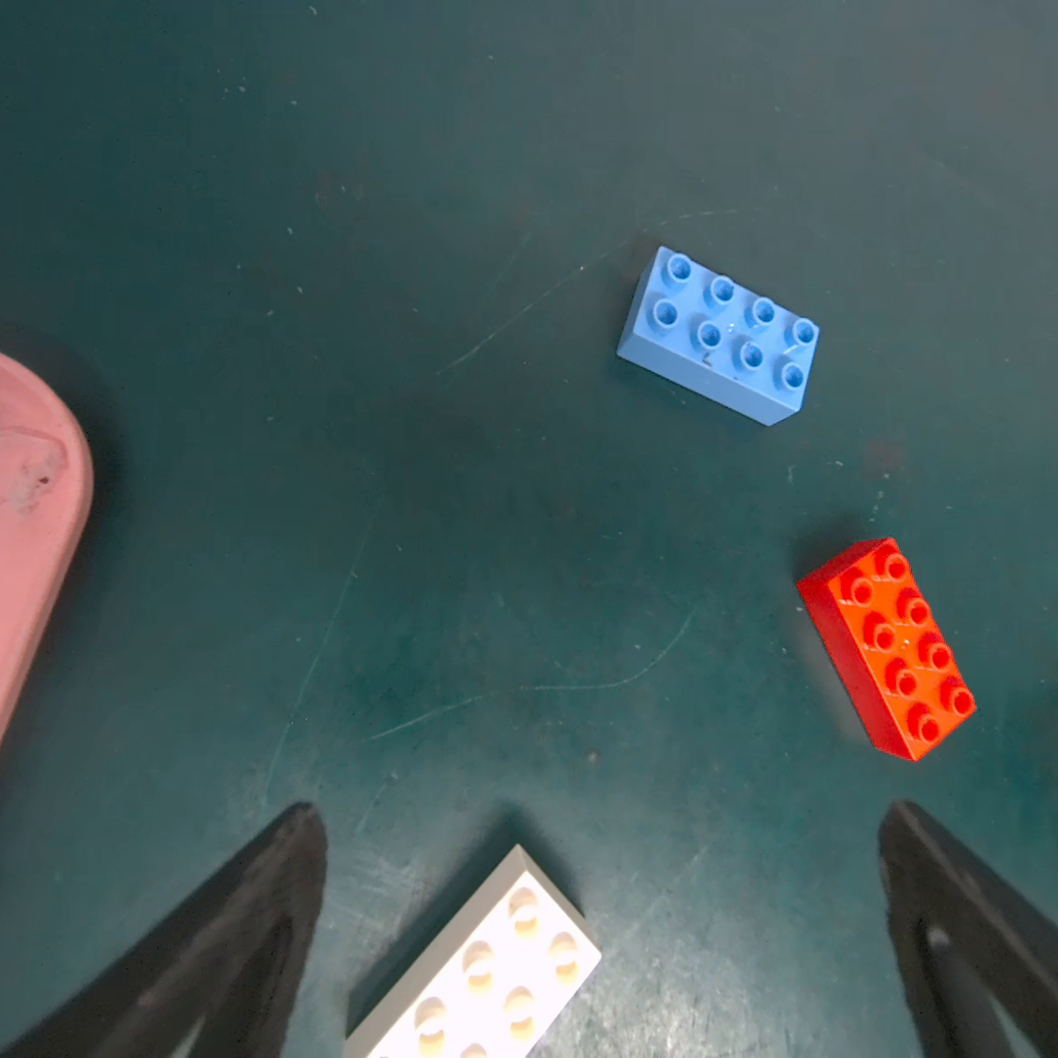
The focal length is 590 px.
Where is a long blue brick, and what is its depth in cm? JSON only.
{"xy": [711, 336], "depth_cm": 19.7}
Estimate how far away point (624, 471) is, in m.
0.200
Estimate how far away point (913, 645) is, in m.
0.201
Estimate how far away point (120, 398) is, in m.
0.165
